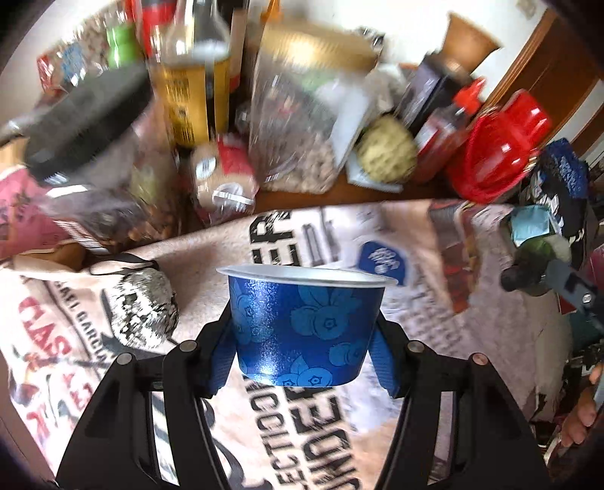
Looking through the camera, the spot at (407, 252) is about 0.225m away.
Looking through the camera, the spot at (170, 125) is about 0.150m away.
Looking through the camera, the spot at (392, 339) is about 0.081m away.
